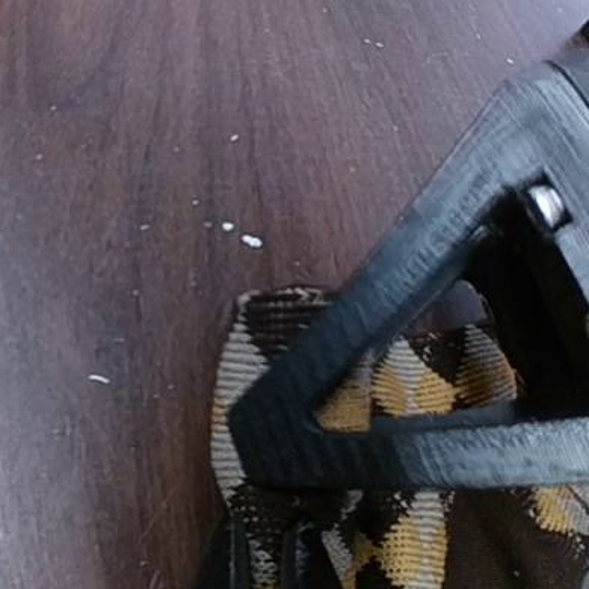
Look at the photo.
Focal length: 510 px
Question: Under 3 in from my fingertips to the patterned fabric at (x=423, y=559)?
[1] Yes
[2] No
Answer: [1] Yes

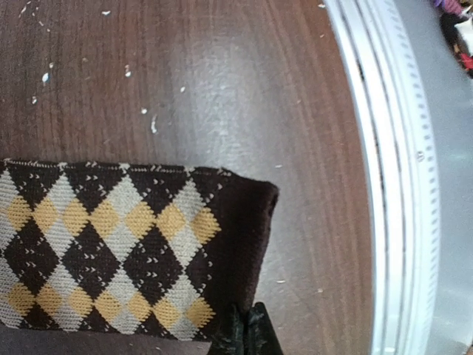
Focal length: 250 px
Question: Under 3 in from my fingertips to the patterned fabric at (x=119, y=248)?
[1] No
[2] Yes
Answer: [2] Yes

